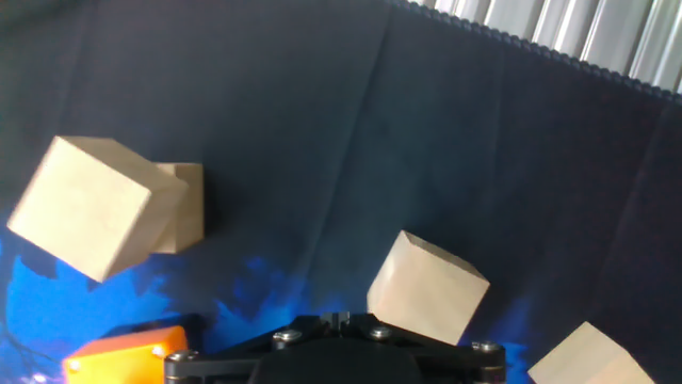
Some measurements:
In camera coordinates, the spot at pixel 589,251 has a depth of 36.8 cm.
Looking through the camera, the spot at pixel 635,324 is about 37.0 cm away.
From where the picture was taken, the spot at pixel 499,125 is about 36.6 cm away.
